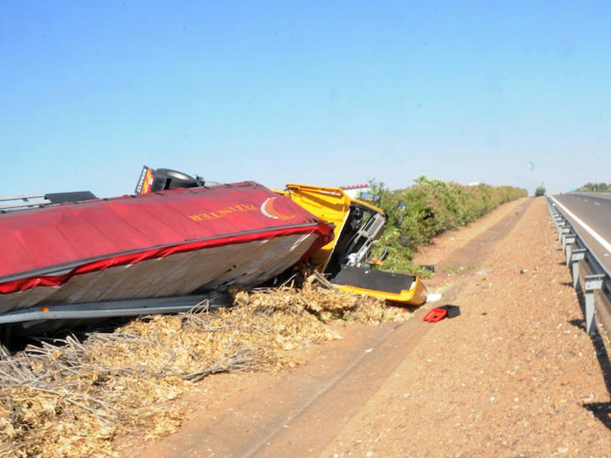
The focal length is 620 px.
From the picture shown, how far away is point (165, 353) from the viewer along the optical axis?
771 cm

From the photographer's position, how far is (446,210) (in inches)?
1025

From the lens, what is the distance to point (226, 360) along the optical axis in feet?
26.1

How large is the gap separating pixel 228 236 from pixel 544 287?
531 centimetres

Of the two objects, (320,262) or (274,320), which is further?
(320,262)

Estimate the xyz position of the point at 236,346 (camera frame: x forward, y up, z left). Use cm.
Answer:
(839, -159, 92)

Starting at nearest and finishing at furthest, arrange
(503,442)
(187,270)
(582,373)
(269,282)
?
(503,442) → (582,373) → (187,270) → (269,282)

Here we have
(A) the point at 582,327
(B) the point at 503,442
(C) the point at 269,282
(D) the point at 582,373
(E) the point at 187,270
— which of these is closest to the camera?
(B) the point at 503,442

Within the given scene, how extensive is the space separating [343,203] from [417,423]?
22.2ft

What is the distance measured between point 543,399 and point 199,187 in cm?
709

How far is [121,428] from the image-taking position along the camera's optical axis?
6228 millimetres

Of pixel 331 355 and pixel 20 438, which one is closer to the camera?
pixel 20 438

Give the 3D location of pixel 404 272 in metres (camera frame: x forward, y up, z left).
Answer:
(15.16, -1.07, -2.44)

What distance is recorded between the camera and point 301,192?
1288 cm

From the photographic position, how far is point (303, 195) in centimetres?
1286

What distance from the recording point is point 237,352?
8.19 metres

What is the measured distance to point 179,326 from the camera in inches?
329

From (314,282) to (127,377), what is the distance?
4.60 metres

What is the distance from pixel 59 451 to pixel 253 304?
13.3 feet

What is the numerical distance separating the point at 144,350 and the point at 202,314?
1360 millimetres

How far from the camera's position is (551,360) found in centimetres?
602

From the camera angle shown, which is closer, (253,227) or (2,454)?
(2,454)

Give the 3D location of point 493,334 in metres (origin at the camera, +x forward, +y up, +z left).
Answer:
(7.91, -1.37, -2.44)
